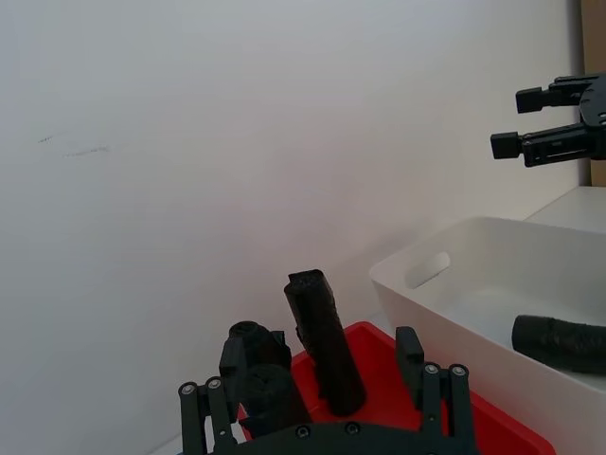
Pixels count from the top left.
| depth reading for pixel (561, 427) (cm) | 27.0 |
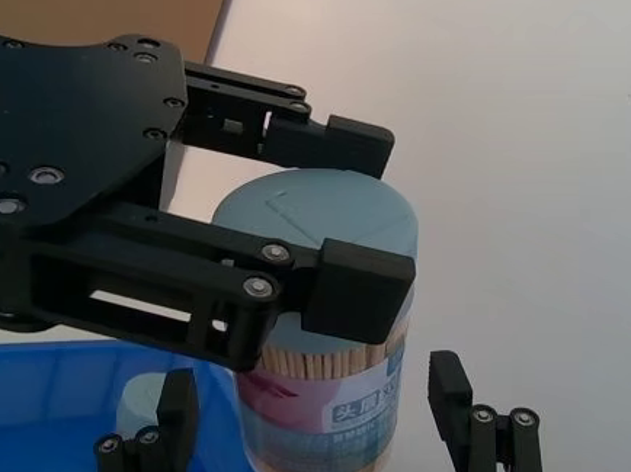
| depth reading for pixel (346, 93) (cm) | 54.8 |
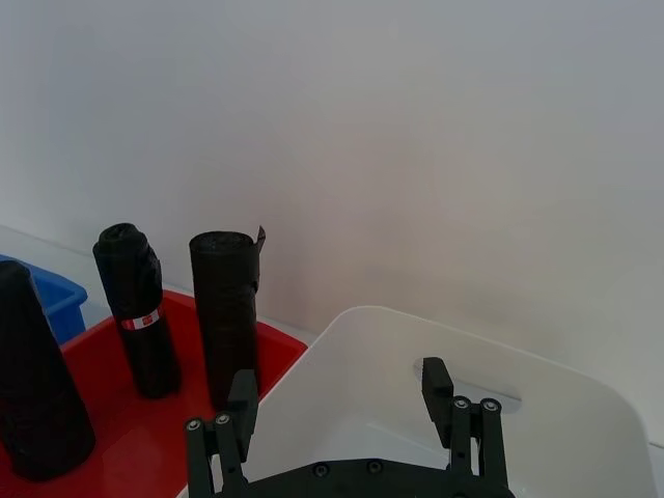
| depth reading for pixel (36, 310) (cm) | 25.4 |
